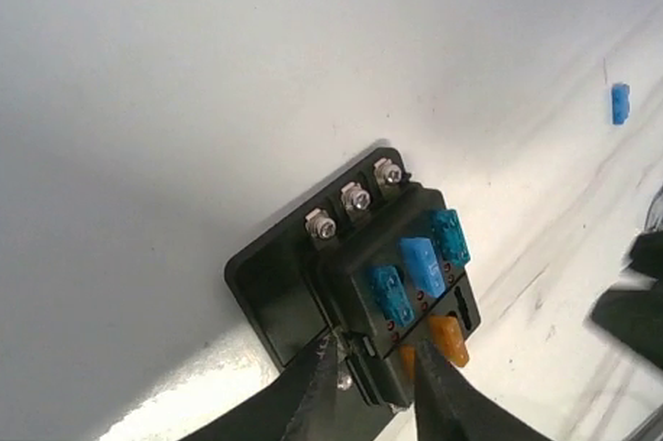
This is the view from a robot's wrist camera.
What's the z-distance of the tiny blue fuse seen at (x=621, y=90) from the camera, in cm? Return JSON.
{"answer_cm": 27.6}
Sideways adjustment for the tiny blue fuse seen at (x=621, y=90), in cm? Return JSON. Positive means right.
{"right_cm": 12.7}
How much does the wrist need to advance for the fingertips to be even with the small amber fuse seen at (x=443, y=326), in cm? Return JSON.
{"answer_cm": 1.6}
